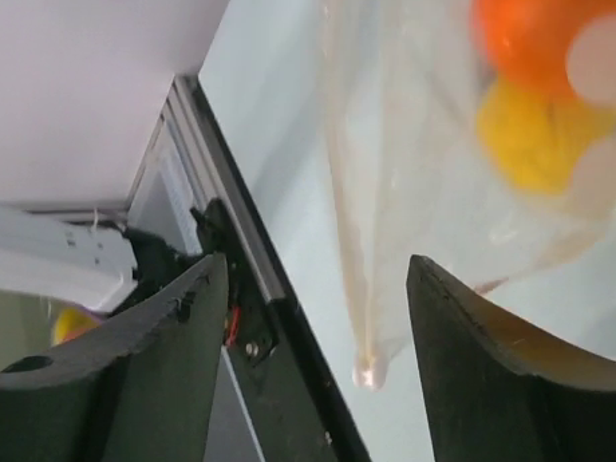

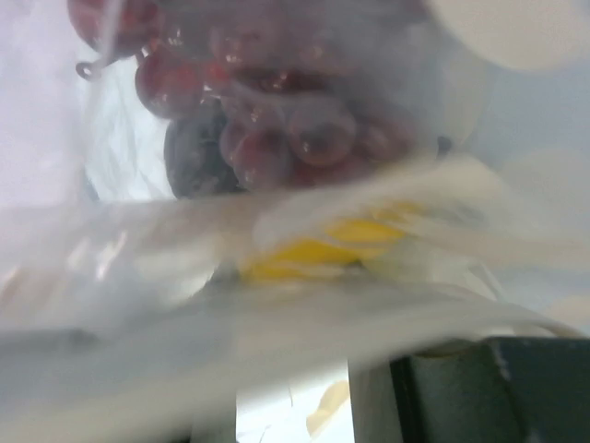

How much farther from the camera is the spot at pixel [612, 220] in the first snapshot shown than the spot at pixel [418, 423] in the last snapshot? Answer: 232 mm.
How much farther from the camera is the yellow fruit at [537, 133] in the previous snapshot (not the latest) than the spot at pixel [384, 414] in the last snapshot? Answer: 147 mm.
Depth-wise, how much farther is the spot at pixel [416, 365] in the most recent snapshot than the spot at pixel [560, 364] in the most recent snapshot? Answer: 27 mm.
